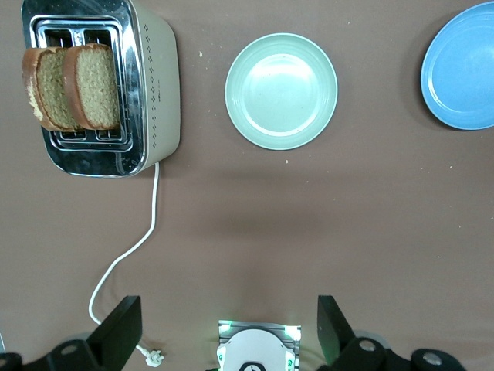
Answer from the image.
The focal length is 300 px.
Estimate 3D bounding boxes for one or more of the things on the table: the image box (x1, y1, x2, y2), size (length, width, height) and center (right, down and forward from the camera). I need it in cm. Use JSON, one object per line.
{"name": "mint green plate", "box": [225, 33, 337, 150], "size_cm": [19.4, 19.4, 1.9], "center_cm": [6.1, -16.5, 54.3]}

